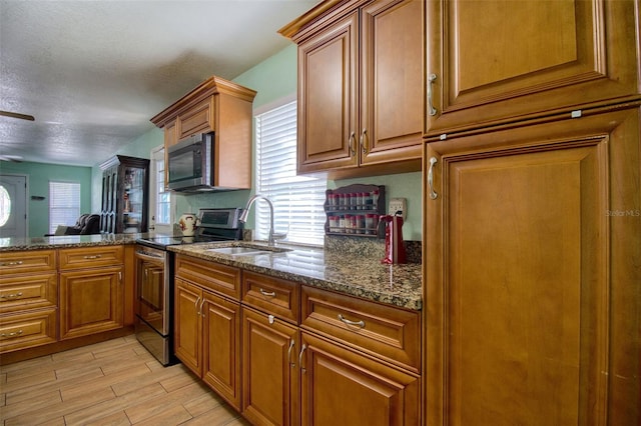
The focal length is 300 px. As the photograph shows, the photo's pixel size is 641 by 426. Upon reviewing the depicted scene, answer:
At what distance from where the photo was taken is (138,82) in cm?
315

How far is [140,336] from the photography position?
269cm

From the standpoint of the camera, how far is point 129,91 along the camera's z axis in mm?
3410

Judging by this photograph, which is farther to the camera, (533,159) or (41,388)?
(41,388)

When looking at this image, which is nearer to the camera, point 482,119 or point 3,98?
point 482,119

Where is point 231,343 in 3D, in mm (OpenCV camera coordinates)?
(-477, 704, 1628)

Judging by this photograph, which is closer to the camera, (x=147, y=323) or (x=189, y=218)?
(x=147, y=323)

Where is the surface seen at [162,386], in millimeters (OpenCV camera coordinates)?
(-1060, 1167, 2031)

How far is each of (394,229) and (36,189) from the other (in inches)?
414

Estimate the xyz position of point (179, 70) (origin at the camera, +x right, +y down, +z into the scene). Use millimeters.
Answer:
(-1339, -1358, 2877)

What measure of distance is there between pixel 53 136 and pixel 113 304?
14.9ft

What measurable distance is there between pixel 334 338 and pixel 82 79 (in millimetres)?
3675

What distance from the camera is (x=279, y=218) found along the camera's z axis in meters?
2.48

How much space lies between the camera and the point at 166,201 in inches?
176

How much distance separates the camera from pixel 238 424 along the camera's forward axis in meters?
1.67

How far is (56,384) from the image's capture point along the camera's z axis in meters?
2.08

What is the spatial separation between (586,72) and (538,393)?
0.73m

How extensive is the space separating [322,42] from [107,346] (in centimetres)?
302

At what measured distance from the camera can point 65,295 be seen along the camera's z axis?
8.31 feet

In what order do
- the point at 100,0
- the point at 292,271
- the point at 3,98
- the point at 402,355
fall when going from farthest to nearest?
1. the point at 3,98
2. the point at 100,0
3. the point at 292,271
4. the point at 402,355

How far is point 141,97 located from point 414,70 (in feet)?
11.5

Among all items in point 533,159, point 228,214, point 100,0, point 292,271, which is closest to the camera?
point 533,159

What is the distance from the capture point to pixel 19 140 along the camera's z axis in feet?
18.6
